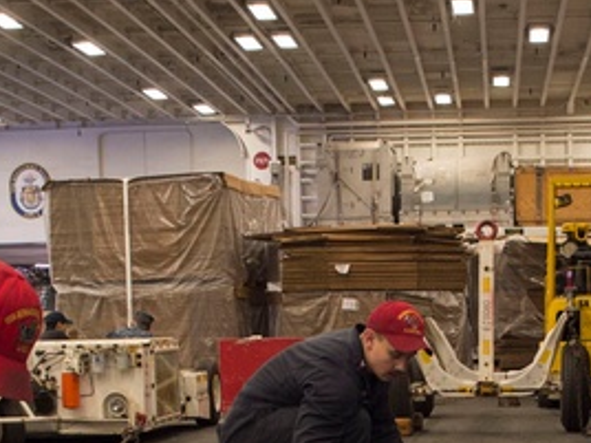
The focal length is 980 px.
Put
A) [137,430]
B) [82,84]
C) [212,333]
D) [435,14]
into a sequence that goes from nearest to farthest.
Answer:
[137,430]
[212,333]
[435,14]
[82,84]

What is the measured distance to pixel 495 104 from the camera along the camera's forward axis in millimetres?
21363

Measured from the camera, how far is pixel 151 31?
15588 millimetres

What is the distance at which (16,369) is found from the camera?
2.47m

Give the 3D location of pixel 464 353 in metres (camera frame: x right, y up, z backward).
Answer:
(2.57, -2.02, -14.78)

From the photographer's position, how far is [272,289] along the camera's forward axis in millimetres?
13525

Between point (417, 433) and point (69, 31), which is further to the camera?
point (69, 31)

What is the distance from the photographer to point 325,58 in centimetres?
1816

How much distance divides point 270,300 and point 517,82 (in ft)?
25.7

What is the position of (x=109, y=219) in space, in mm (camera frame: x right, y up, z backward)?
(-2278, 12, -12695)

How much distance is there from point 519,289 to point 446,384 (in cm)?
548

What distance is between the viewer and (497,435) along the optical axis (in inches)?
387

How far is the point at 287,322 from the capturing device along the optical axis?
486 inches

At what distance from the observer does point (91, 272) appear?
1281 centimetres

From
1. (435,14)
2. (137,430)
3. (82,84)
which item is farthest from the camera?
(82,84)

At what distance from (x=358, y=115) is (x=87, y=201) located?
10.4m

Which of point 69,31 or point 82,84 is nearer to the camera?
point 69,31

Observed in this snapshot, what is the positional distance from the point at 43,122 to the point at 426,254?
14423 millimetres

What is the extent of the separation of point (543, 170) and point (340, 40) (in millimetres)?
4762

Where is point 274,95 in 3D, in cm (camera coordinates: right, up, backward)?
(-39, 256, -2061)

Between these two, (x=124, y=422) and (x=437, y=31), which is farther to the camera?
(x=437, y=31)

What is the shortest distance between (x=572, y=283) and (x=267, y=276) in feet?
15.1

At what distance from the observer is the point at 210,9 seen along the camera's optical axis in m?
15.2
